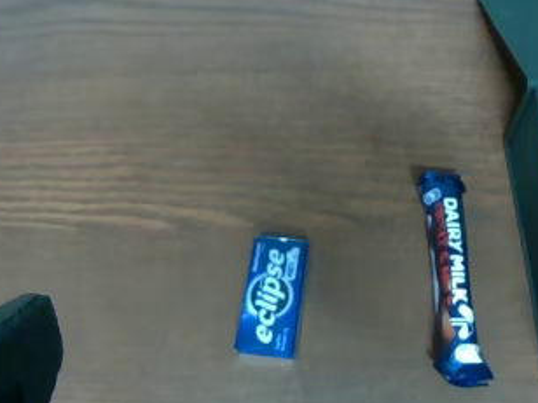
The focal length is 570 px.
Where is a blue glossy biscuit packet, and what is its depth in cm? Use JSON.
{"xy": [458, 360], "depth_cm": 35.1}
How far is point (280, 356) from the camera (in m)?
0.365
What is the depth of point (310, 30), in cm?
52.3
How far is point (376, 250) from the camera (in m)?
0.416
